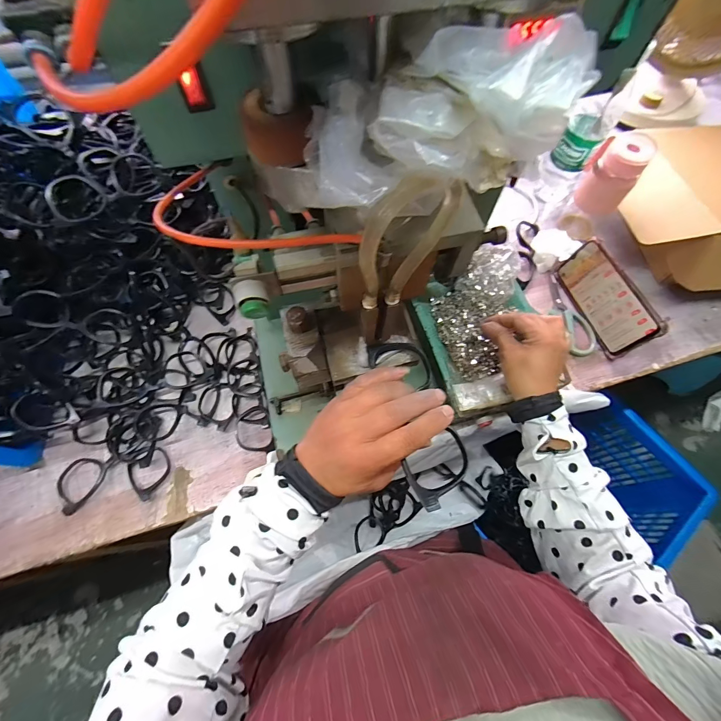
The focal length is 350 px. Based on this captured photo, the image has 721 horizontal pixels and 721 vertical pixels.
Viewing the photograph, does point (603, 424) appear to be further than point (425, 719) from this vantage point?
Yes

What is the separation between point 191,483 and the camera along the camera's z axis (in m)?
0.431

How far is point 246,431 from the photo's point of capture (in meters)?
0.461

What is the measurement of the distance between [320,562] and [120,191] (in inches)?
20.91

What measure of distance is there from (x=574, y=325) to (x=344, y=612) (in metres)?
0.489

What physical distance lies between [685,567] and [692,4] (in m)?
1.405

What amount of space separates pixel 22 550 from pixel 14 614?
960 millimetres

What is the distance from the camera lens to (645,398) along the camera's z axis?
128.1 centimetres

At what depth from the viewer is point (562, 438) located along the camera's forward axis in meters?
0.351

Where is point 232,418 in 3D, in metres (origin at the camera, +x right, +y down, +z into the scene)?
(-0.167, 0.075, 0.461)

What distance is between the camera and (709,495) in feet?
2.494

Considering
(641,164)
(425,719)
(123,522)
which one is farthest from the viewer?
(641,164)

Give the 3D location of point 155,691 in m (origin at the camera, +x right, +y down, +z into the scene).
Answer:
(-0.132, 0.214, 0.228)

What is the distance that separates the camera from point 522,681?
0.676ft

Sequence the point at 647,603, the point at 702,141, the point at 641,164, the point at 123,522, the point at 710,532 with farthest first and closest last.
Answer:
the point at 710,532 > the point at 702,141 > the point at 641,164 > the point at 123,522 > the point at 647,603

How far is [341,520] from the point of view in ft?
1.741

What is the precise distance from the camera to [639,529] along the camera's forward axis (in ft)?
2.774

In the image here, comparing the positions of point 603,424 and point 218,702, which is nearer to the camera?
point 218,702

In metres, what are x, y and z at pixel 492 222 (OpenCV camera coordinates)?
(0.238, -0.250, 0.638)

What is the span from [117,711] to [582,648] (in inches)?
11.52

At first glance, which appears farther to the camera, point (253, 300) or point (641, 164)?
point (641, 164)

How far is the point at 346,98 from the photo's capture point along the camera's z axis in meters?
0.133

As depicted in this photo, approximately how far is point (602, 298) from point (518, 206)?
0.239 meters
